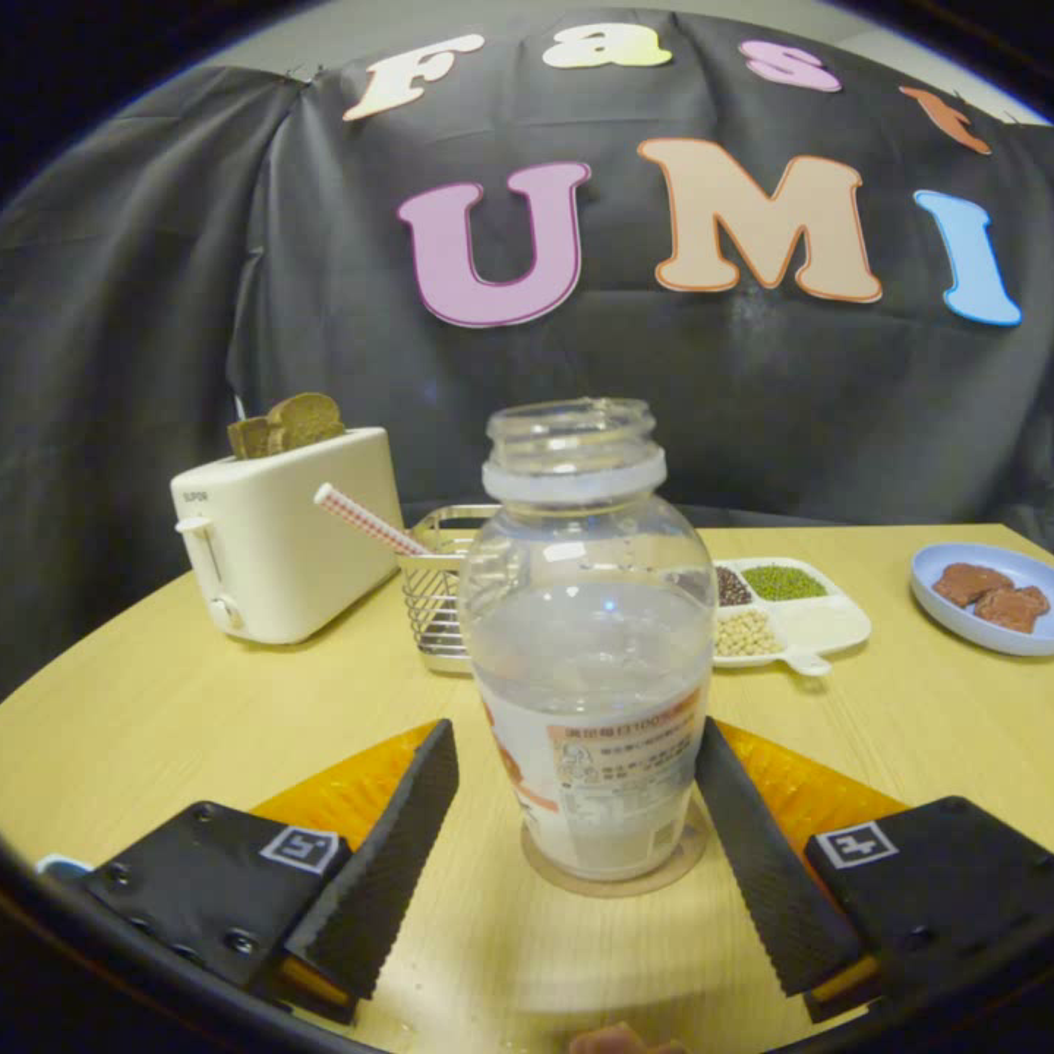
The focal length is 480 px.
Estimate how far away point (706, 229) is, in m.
0.495
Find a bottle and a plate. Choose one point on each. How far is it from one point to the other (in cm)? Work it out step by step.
Bottle: at (586, 573), depth ≈ 9.3 cm
Plate: at (820, 624), depth ≈ 32.2 cm
Difference in the image plane ≈ 18.2 cm
Depth difference = 32.2 − 9.3 = 22.9 cm
Distance = √(difference in the image plane² + depth difference²) = √(18.2² + 22.9²) = 29.3 cm
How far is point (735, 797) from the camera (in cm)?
9.9
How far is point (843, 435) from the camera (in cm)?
58.7
